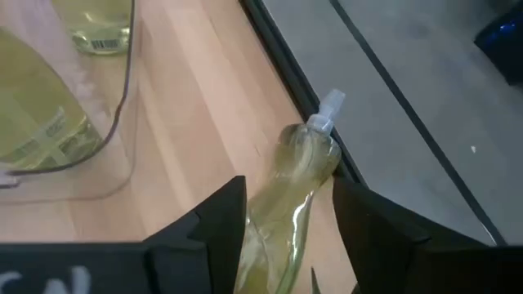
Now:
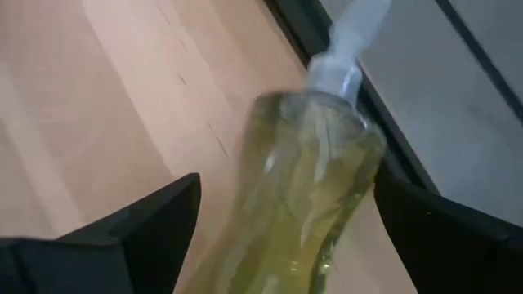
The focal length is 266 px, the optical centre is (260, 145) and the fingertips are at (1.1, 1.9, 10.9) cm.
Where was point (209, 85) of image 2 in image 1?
[252, 118]
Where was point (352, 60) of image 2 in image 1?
[329, 117]
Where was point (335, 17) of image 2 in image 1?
[320, 98]
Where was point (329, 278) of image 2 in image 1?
[308, 231]
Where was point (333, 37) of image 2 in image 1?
[320, 107]
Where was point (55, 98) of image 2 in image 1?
[179, 120]
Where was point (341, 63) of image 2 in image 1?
[324, 117]
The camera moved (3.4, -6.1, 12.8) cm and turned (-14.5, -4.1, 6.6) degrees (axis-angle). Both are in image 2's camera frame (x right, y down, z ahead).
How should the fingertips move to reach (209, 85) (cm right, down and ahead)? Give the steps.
In image 1: (252, 118)
Lens distortion: small
With the camera's turn undone = (252, 118) rotated by (14.5, 4.1, -6.6) degrees = (264, 47)
Parallax in x = 264 - 209 = 55 px
Pixels from centre = 264 - 260 = 4 px
Depth = (focal length · move right - pixels from centre · move ahead) / parallax = (266 · 3.4 - 4 · 12.8) / 55 = (904.4 - 51.2) / 55 = 853.2 / 55 = 15.5 cm
Right of the camera = (x - centre x) · depth / focal length = (209 - 260) · 15.5 / 266 = -3.0 cm
Down from the camera = (y - centre y) · depth / focal length = (85 - 145) · 15.5 / 266 = -3.5 cm
From the fingertips = (right, down, depth) - fingertips = (-3.0, -3.5, 15.5) - (1.1, 1.9, 10.9) = (-4.1, -5.4, 4.6) cm
Would the fingertips close on that exact spot? no
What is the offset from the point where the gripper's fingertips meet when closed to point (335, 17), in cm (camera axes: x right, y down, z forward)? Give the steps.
In image 1: (320, 98)
Lens distortion: small
With the camera's turn undone = (320, 98) rotated by (14.5, 4.1, -6.6) degrees = (336, 13)
Parallax in y = 13 - 17 = -4 px, too small to triangulate
Depth ≈ 16.4 cm
Right of the camera = (x - centre x) · depth / focal length = (335 - 260) · 16.4 / 266 = 4.6 cm
Down from the camera = (y - centre y) · depth / focal length = (17 - 145) · 16.4 / 266 = -7.9 cm
From the fingertips = (right, down, depth) - fingertips = (4.6, -7.9, 16.4) - (1.1, 1.9, 10.9) = (3.5, -9.8, 5.5) cm
Would the fingertips close on that exact spot? no
